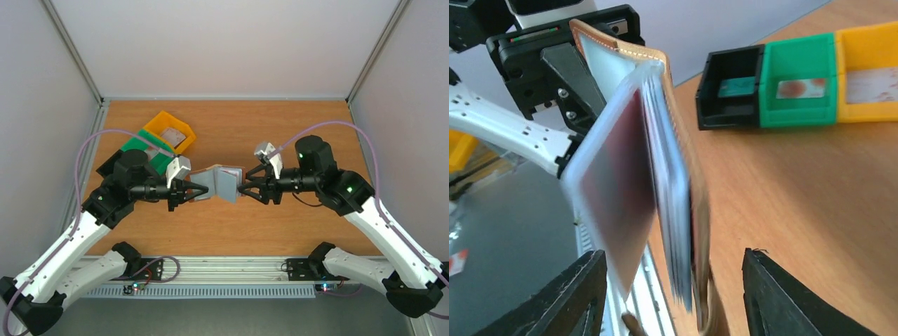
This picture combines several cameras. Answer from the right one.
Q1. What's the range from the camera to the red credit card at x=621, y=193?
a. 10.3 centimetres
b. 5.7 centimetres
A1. a. 10.3 centimetres

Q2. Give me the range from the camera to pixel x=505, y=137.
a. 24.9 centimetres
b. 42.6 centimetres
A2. b. 42.6 centimetres

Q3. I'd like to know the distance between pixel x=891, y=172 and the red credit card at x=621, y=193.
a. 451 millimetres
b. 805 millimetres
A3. a. 451 millimetres

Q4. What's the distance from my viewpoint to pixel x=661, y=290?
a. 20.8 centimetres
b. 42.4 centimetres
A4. b. 42.4 centimetres

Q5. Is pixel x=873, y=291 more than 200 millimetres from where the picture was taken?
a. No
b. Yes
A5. b. Yes

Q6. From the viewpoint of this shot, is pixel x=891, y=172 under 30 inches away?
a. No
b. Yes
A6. b. Yes

